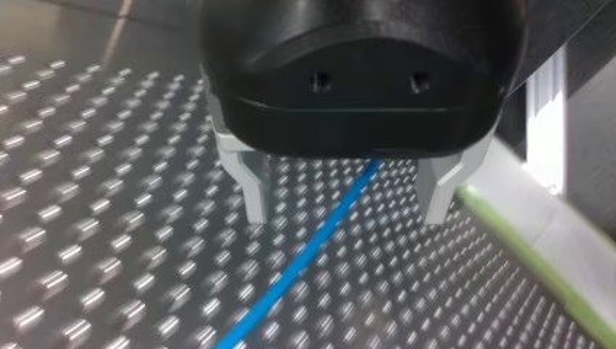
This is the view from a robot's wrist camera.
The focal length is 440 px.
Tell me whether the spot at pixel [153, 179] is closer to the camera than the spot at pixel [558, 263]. yes
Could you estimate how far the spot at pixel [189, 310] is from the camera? 6.8 in
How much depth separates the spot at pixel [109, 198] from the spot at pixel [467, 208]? 9.8 in
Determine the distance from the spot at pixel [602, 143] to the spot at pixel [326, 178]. 29.0 in
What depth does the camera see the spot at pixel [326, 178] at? 12.5 in
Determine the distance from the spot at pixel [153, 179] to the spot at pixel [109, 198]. 1.1 in
